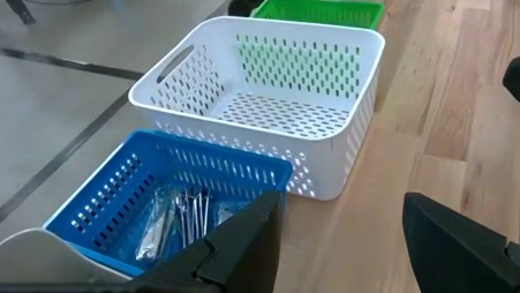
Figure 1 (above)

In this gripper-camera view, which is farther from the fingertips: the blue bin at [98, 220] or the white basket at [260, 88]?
The white basket.

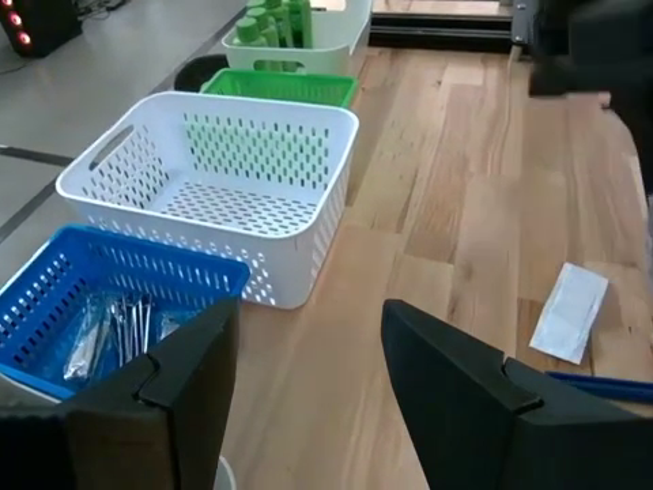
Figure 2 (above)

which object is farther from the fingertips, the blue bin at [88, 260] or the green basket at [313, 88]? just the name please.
The green basket.

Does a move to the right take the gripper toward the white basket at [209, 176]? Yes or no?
No.

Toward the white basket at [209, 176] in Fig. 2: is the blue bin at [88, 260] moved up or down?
Up.

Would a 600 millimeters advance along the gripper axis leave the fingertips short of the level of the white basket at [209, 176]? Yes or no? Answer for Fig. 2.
No.

